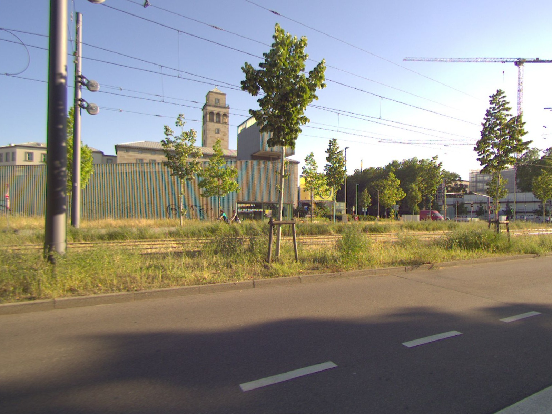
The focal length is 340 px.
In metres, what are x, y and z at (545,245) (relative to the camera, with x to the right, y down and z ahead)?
(10.31, 1.41, 12.37)

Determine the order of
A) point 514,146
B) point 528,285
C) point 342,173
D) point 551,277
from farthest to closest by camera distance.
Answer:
point 342,173, point 514,146, point 551,277, point 528,285

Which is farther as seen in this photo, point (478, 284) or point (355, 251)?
point (355, 251)

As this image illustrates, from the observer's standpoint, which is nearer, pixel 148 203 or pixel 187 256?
pixel 187 256

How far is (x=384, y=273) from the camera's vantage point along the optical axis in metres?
7.53

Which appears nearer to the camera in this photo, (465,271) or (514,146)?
(465,271)

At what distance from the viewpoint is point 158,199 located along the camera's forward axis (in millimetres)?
36801

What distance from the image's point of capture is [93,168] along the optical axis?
3427 cm

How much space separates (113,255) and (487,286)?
8115 millimetres

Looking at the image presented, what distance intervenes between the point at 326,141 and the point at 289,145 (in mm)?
15733

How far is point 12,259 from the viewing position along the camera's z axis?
6493 mm

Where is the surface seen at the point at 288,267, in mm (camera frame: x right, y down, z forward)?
(263, 1203, 7073)

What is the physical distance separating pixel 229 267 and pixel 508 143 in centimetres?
1175

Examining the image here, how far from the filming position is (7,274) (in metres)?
6.14

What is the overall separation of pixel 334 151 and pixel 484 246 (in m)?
12.7

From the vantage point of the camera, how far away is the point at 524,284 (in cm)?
675

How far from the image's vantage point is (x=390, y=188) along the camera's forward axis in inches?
1810

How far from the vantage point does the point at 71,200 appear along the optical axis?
33.6 metres

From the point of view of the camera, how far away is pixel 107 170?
3491cm

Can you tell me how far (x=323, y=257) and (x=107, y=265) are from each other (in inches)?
191

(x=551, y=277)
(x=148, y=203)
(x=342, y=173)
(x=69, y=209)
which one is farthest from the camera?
(x=148, y=203)

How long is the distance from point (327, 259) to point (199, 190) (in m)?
31.9

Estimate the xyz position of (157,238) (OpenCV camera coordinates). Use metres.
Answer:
(-4.84, 1.26, 14.27)
